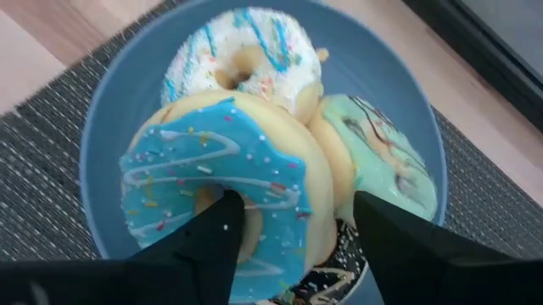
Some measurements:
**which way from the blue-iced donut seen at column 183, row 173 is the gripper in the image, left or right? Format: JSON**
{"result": "right"}

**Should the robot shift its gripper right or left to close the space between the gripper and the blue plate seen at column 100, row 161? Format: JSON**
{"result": "left"}

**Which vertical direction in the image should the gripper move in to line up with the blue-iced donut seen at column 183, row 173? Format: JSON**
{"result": "up"}

